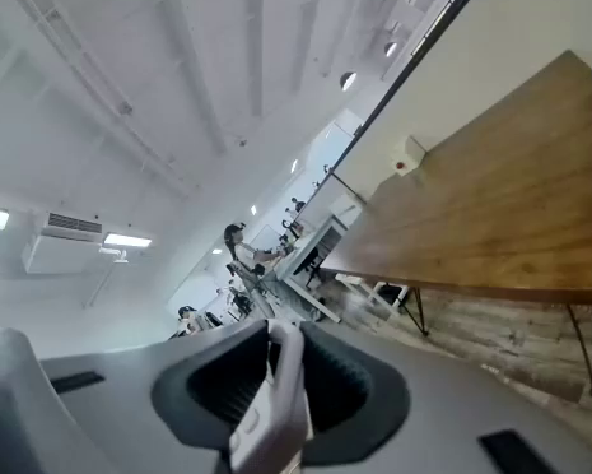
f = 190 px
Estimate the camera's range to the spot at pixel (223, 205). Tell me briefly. Depth: 15.0 feet.
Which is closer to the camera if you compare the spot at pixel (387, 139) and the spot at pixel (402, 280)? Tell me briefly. Pretty sure it's the spot at pixel (402, 280).
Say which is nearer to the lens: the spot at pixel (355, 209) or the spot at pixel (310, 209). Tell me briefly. The spot at pixel (355, 209).
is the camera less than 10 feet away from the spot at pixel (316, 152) Nope
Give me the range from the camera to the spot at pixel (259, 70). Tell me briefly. I'd estimate 10.3 feet.
